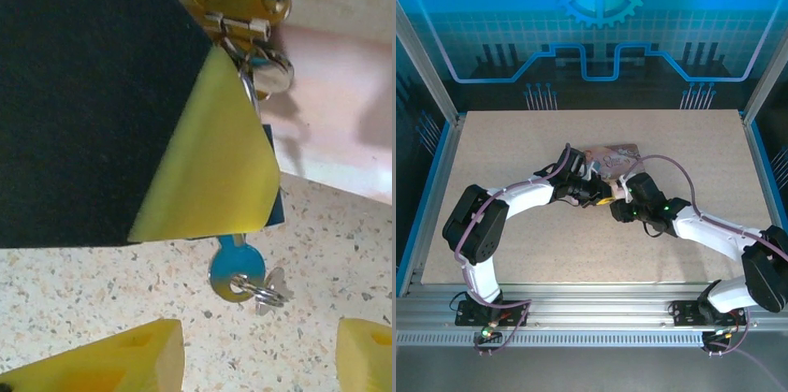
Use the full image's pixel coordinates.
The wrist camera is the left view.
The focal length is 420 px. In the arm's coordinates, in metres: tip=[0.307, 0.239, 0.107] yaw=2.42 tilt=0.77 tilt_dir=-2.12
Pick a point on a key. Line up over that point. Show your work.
Key: at (235, 269)
Spot straight below the gripper: (296, 326)
Gap right in the image ≈ -0.007 m
Gap up in the image ≈ 0.016 m
Image right, in the arm's axes = (cos(yaw), sin(yaw)) = (cos(2.42), sin(2.42)) = (-0.751, 0.661)
Image up, in the arm's axes = (-sin(yaw), cos(yaw)) = (-0.661, -0.751)
Move = gap right · image right + gap up · image up = -0.007 · (-0.751, 0.661) + 0.016 · (-0.661, -0.751) = (-0.005, -0.017) m
New position = tip + move = (0.307, 0.239) + (-0.005, -0.017) = (0.302, 0.222) m
Length of the move = √((-0.005)² + (-0.017)²) = 0.018 m
Lined up to begin with (within 0.02 m)? 0.018 < 0.02, so yes
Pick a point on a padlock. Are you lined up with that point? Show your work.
Padlock: at (275, 212)
Spot straight below the gripper: (296, 326)
Gap right in the image ≈ 0.003 m
Gap up in the image ≈ 0.030 m
Image right, in the arm's axes = (cos(yaw), sin(yaw)) = (cos(2.42), sin(2.42)) = (-0.751, 0.661)
Image up, in the arm's axes = (-sin(yaw), cos(yaw)) = (-0.661, -0.751)
Move = gap right · image right + gap up · image up = 0.003 · (-0.751, 0.661) + 0.030 · (-0.661, -0.751) = (-0.022, -0.021) m
New position = tip + move = (0.307, 0.239) + (-0.022, -0.021) = (0.285, 0.218) m
Length of the move = √((-0.022)² + (-0.021)²) = 0.030 m
Lined up (within 0.02 m)? 0.030 ≥ 0.02, so no
